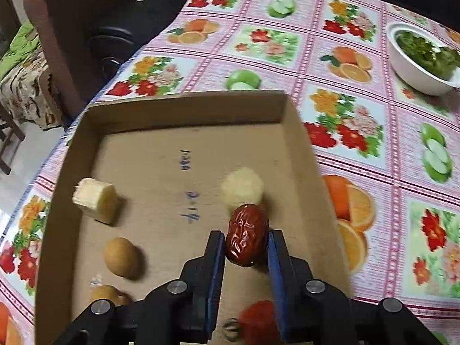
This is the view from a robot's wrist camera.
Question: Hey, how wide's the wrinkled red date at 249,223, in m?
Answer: 0.019 metres

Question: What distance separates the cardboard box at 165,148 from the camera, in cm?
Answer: 23.2 centimetres

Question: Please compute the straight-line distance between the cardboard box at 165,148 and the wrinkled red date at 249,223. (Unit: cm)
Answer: 14.5 centimetres

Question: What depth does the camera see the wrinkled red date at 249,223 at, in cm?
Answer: 11.9 centimetres

